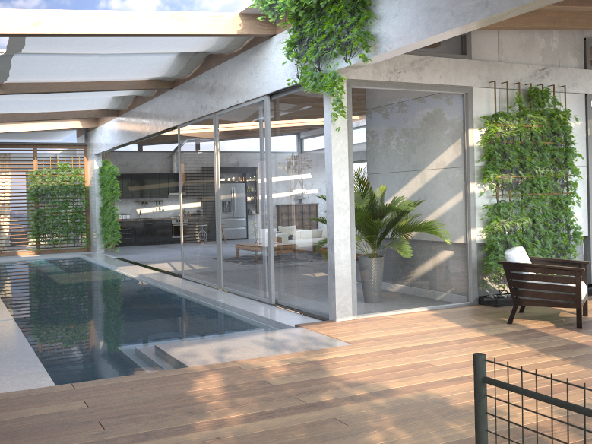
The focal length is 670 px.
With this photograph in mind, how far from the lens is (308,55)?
7329 millimetres

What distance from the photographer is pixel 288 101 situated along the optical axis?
330 inches

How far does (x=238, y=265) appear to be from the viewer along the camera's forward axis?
9756mm

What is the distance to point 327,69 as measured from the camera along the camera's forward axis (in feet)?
24.1

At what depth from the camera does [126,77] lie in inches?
434

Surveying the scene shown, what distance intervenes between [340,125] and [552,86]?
10.8ft

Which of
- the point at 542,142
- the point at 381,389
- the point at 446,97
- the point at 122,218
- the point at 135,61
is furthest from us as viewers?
the point at 122,218

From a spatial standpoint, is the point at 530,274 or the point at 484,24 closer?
the point at 484,24

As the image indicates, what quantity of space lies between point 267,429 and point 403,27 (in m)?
3.85

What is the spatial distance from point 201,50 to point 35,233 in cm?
1103

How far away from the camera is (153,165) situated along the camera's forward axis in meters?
21.9

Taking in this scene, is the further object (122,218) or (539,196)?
(122,218)

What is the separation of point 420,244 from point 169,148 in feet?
50.9

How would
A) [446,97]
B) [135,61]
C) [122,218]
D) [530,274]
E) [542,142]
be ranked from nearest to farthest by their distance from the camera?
[530,274], [446,97], [542,142], [135,61], [122,218]

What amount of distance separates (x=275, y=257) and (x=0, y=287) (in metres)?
5.83

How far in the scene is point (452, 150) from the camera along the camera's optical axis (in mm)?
8196

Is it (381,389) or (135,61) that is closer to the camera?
(381,389)

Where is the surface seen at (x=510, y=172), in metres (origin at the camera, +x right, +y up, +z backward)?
(2.63, 0.60, -8.41)

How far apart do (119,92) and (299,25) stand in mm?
6195

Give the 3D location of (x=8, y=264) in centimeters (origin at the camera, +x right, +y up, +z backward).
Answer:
(-700, -105, -1613)

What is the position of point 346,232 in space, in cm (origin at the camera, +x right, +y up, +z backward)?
(55, -11, -744)

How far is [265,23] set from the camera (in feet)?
27.4

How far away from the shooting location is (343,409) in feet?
14.3
